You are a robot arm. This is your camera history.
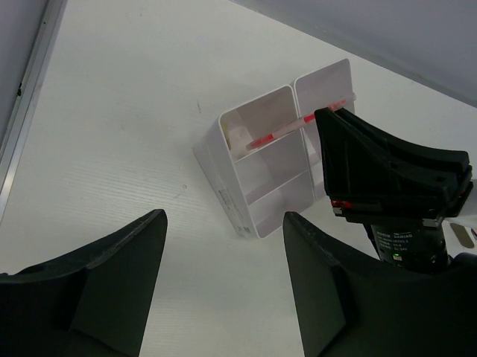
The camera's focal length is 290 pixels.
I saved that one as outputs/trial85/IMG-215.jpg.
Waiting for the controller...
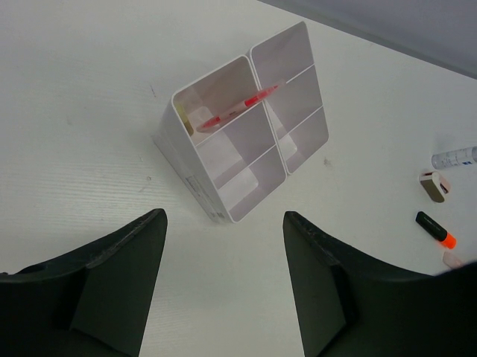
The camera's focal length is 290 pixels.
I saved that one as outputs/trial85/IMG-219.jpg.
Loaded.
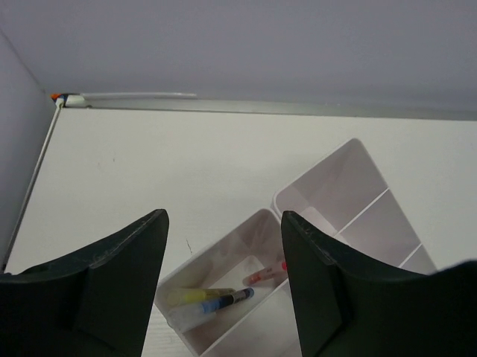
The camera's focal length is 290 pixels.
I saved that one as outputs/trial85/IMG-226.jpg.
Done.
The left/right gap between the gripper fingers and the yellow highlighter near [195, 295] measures 24 mm to the left.
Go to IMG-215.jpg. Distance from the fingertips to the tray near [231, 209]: 227 mm.
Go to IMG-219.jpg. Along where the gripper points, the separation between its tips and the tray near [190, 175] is 139 mm.
